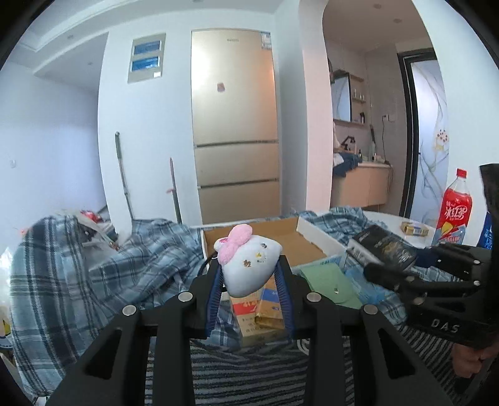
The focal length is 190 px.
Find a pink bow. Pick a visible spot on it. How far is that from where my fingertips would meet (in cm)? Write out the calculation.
Where the fingertips would meet: at (249, 260), depth: about 13.1 cm
Pink bow: at (239, 234), depth: about 11.5 cm
Ahead = object depth - fingertip depth = 11.5 - 13.1 = -1.6 cm
Right of the fingertips: about -0.5 cm
Down from the fingertips: about -2.0 cm
Total distance = sqrt(ahead^2 + right^2 + down^2) = sqrt((-1.6)^2 + (-0.5)^2 + (-2.0)^2) = 2.6 cm
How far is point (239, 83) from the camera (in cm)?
97.1
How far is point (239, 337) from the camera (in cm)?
19.6
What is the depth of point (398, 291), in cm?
10.1
